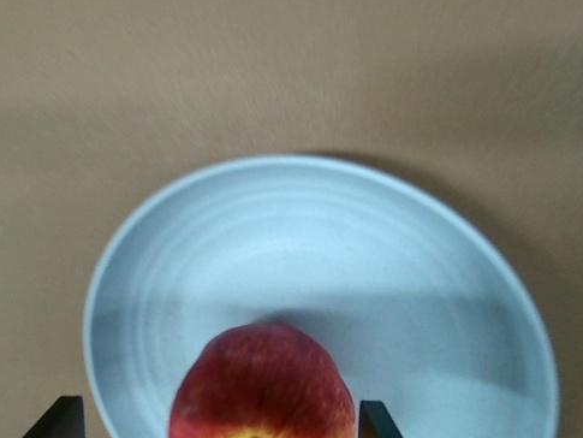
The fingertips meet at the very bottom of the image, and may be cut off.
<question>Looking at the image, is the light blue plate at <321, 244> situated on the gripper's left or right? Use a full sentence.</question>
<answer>Measured against the claw, the light blue plate at <321, 244> lies right.</answer>
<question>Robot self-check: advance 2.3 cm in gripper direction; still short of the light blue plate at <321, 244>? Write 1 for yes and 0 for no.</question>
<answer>1</answer>
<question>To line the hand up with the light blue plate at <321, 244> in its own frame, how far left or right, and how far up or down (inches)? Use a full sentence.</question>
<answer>Aligning the claw with the light blue plate at <321, 244> in the end effector's frame takes 1.6 in right and 2.4 in up.</answer>
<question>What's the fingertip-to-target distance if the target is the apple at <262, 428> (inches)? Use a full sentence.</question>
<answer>The apple at <262, 428> sits 0.6 in from the gripper's fingertips.</answer>
